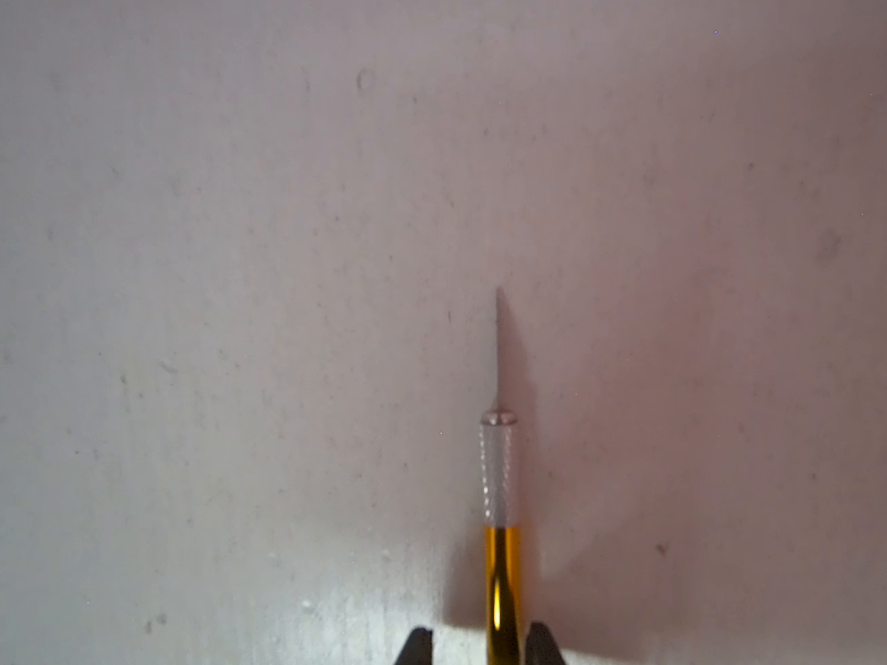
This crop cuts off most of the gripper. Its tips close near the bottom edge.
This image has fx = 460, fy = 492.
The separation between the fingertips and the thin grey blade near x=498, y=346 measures 60 millimetres.
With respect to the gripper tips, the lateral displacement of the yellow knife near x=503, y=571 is 4 millimetres to the right.
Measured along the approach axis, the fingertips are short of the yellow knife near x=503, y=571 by 10 millimetres.
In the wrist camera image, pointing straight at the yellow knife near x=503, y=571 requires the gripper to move up.
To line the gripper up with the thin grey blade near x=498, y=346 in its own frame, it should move 3 millimetres to the right and 53 millimetres up.
